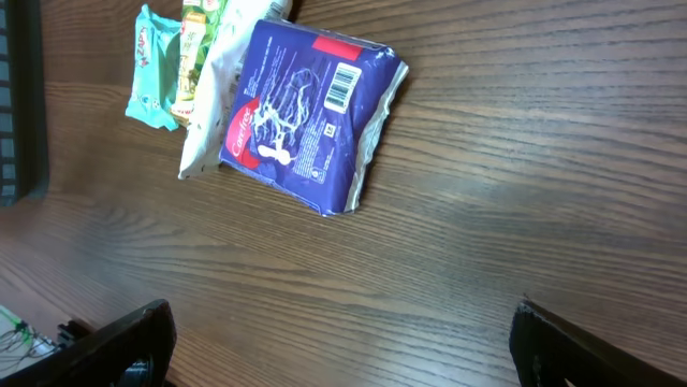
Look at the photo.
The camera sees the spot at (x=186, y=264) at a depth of 42 centimetres.
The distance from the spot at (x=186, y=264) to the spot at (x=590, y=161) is 41 centimetres.
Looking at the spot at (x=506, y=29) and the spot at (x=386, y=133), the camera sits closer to the spot at (x=506, y=29).
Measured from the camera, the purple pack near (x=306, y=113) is 26 centimetres away.
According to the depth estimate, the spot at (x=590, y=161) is 23 centimetres from the camera.
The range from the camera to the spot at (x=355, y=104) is 24 centimetres.
